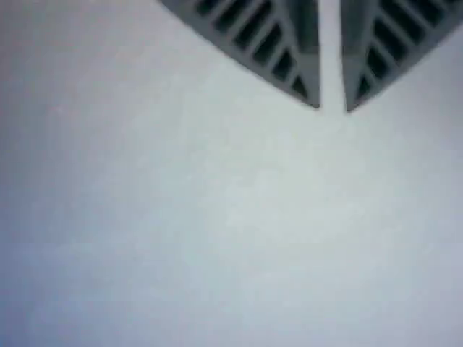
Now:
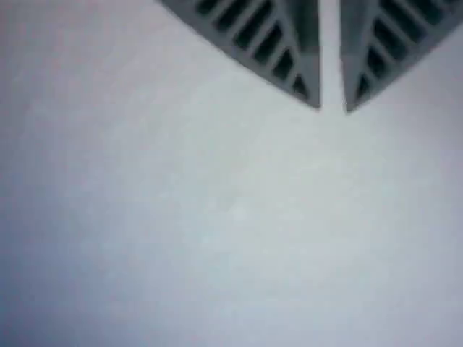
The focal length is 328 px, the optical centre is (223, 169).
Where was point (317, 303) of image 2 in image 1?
[316, 300]
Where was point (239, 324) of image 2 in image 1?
[242, 331]
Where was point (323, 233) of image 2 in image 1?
[314, 230]
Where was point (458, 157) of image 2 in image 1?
[439, 137]
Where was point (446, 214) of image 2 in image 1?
[434, 195]
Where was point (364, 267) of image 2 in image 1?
[358, 259]
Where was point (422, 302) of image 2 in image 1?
[419, 285]
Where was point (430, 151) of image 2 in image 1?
[409, 136]
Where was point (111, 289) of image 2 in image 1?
[115, 313]
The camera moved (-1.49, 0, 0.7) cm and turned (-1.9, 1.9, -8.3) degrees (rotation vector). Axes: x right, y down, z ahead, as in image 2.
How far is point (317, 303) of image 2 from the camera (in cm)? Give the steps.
In image 1: (316, 300)
Lens distortion: small
Corrected for the turn = (316, 300) rotated by (1.9, -1.9, 8.3) degrees = (285, 298)
Parallax in x = 285 - 317 = -32 px
Pixels from centre = 285 - 223 = 62 px
Depth = (focal length * move right - pixels from centre * move ahead) / parallax = (328 * (-1.49) - 62 * 0.7) / (-32) = (-488.72 - 43.4) / (-32) = -532.12 / (-32) = 16.6 cm
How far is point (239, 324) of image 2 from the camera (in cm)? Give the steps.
In image 1: (242, 331)
Lens distortion: small
Corrected for the turn = (242, 331) rotated by (1.9, -1.9, 8.3) degrees = (209, 318)
Parallax in x = 209 - 239 = -30 px
Pixels from centre = 209 - 223 = -14 px
Depth = (focal length * move right - pixels from centre * move ahead) / parallax = (328 * (-1.49) - (-14) * 0.7) / (-30) = (-488.72 - (-9.8)) / (-30) = -478.92 / (-30) = 16.0 cm
